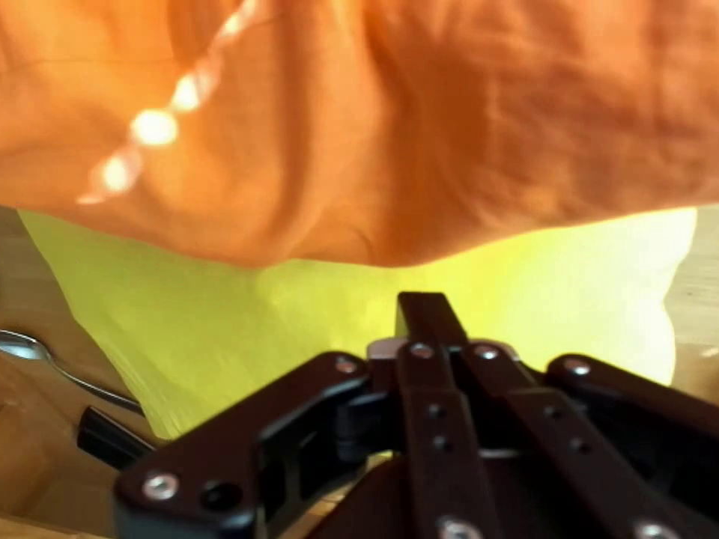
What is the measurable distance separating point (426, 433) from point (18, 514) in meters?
0.76

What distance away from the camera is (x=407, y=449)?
0.09 meters

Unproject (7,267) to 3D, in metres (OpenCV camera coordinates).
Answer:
(-0.361, -0.002, 0.538)

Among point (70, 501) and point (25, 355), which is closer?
point (25, 355)

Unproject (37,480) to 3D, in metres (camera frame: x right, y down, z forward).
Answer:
(-0.418, 0.274, 0.683)

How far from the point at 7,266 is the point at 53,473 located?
0.33m

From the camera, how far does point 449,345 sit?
13.7cm

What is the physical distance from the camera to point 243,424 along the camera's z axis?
0.10m

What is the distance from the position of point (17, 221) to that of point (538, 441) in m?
0.55

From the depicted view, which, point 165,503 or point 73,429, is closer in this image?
point 165,503

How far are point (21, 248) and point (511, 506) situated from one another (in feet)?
1.85

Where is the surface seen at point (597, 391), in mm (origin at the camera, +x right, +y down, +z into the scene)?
(48, 25, 116)

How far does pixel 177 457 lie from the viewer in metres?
0.09

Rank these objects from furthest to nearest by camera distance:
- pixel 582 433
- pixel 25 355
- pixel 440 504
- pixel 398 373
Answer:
pixel 25 355 → pixel 398 373 → pixel 582 433 → pixel 440 504

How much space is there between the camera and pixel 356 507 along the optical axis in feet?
0.28

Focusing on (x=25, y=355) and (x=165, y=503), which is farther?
(x=25, y=355)

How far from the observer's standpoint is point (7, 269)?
0.54 m

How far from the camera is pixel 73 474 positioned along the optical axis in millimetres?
706

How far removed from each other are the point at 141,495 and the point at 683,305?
1.338ft

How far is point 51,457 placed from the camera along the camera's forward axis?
696 millimetres

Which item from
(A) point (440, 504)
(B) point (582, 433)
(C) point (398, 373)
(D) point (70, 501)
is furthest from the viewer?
(D) point (70, 501)

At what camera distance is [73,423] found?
654mm

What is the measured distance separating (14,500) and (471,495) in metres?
0.76
